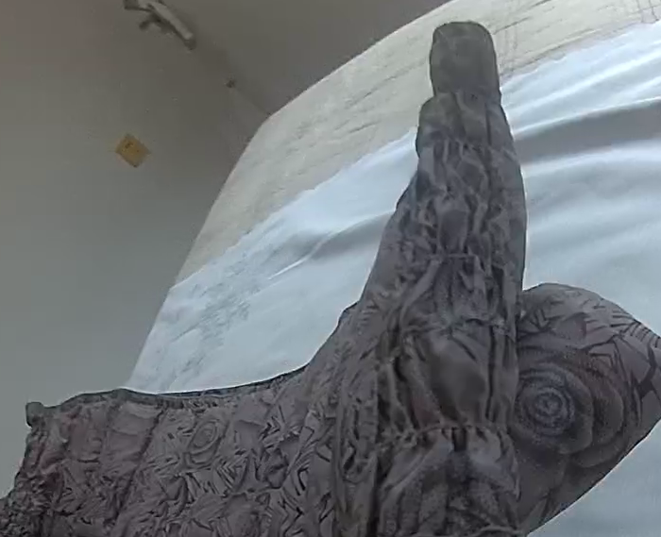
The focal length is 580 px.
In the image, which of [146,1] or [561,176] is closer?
[561,176]

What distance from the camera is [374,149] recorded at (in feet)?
2.333

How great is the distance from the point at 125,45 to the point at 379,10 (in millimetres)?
769

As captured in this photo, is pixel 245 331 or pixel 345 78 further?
pixel 345 78

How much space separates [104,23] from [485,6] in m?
1.305

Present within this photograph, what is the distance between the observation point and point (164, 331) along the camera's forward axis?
2.877 ft

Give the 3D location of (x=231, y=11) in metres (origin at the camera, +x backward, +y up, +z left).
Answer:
(-1.692, 0.820, 0.322)

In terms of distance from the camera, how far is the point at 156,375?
0.790 metres

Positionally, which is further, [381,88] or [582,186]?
[381,88]

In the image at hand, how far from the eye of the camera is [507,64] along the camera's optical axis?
24.56 inches

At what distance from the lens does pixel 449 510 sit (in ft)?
0.249

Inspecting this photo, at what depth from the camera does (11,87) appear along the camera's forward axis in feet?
4.734

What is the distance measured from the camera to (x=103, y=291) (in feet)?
4.856

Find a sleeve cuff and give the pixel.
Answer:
[462,57]

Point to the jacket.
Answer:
(183, 522)

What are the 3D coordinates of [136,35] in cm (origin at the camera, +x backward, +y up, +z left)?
(-170.2, 77.6, 62.6)

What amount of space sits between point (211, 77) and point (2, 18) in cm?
73.5

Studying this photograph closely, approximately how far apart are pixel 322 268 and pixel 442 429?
513 millimetres

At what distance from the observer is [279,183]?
89.3 cm
